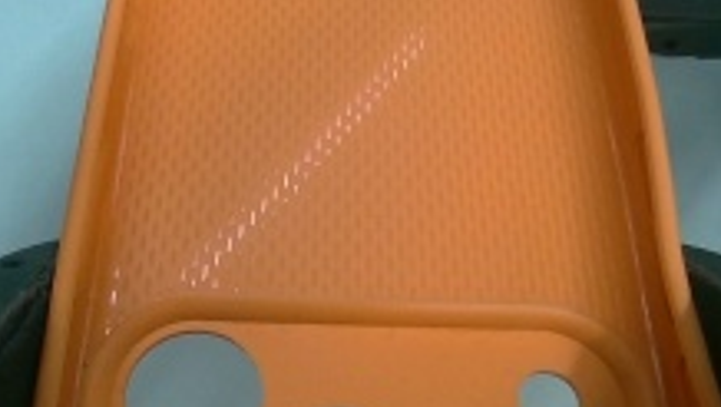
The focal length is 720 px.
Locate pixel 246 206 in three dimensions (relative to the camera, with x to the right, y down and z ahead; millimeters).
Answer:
(-14, 0, 87)

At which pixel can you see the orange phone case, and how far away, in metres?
(375,167), 0.091 metres

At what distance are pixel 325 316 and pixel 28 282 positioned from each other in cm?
3.2

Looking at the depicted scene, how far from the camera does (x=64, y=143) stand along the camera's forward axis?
0.199 meters

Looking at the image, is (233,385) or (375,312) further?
(233,385)

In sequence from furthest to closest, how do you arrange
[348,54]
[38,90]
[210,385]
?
[38,90], [210,385], [348,54]

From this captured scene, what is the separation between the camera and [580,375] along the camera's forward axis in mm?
82

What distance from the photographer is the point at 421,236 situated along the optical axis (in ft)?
0.283

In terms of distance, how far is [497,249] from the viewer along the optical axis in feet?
0.284

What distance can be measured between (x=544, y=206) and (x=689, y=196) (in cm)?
14.5

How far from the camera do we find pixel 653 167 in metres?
0.090

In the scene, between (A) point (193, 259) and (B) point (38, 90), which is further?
(B) point (38, 90)

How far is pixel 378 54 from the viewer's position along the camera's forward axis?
100 mm

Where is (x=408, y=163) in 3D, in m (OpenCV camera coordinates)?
(0.006, -0.005, 0.091)

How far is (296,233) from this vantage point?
0.085 meters

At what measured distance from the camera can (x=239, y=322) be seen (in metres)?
0.080

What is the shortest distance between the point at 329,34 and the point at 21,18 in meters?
0.156
